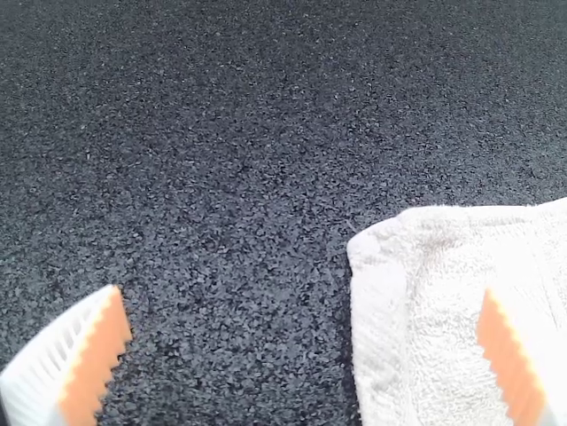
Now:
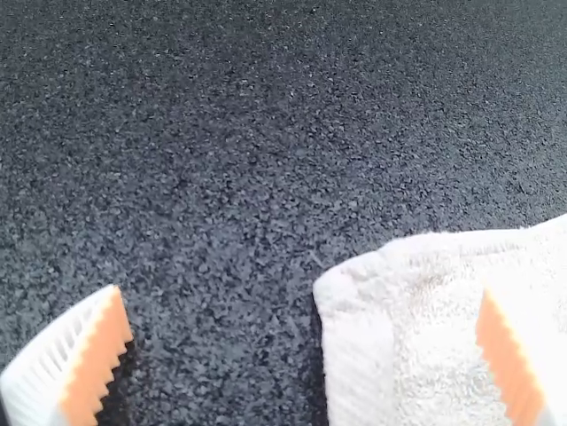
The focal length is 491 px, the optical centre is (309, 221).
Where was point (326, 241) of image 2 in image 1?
[360, 213]
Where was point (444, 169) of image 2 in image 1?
[463, 157]
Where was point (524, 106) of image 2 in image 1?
[542, 103]
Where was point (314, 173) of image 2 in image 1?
[353, 160]
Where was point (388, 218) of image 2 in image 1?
[412, 196]
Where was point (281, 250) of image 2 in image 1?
[323, 219]
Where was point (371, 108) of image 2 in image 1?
[403, 108]
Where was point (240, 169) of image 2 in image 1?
[292, 157]
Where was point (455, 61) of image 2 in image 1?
[481, 65]
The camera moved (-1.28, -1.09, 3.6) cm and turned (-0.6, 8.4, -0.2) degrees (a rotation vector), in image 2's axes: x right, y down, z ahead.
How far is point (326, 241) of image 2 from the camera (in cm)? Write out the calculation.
In image 1: (360, 213)
Lens distortion: small
Corrected for the turn = (360, 213) rotated by (0.6, -8.4, 0.2) degrees = (288, 208)
Disparity in x = 288 - 326 = -38 px
Pixels from centre = 288 - 309 = -21 px
Depth = (focal length * move right - pixels from centre * move ahead) / disparity = (491 * (-1.28) - (-21) * 3.6) / (-38) = (-628.48 - (-75.6)) / (-38) = -552.88 / (-38) = 14.5 cm
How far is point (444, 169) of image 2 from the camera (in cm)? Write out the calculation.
In image 1: (463, 157)
Lens distortion: too large to triangulate
Depth ~ 17.2 cm
